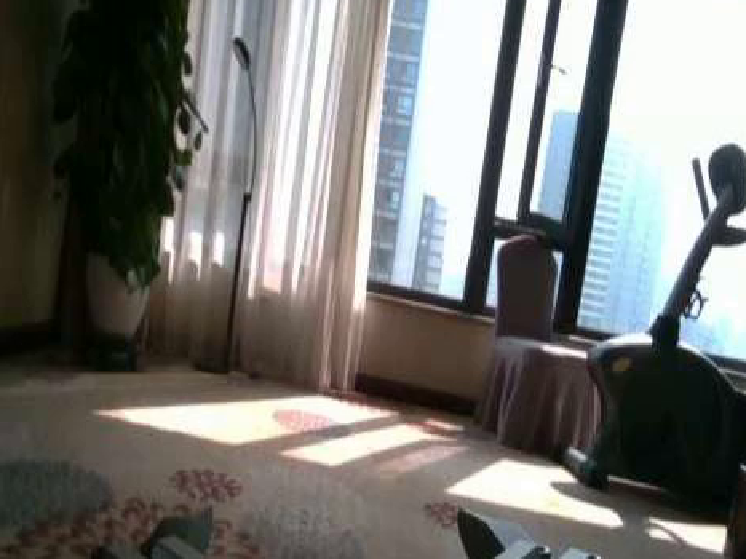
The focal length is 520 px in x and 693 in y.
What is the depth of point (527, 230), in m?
3.258
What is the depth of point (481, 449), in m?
2.533
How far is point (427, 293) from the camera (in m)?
3.365
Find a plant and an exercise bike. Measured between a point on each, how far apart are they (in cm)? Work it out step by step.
Plant: pixel (123, 69), depth ≈ 234.7 cm
Exercise bike: pixel (678, 432), depth ≈ 239.6 cm
Offset across the image ≈ 285.0 cm
Depth offset = 239.6 - 234.7 = 4.9 cm
Straight-line distance = √(offset across the image² + depth offset²) = √(285.0² + 4.9²) = 285.0 cm
